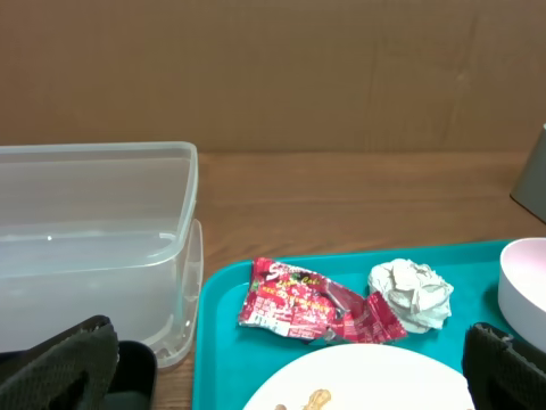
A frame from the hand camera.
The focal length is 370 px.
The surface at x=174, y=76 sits 56.5 centimeters from the camera.
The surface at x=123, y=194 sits 38.7 centimeters from the camera.
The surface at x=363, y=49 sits 54.8 centimeters from the camera.
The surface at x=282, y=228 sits 43.4 centimeters from the camera.
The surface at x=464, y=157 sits 61.4 centimeters from the camera.
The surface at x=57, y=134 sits 60.4 centimeters from the camera.
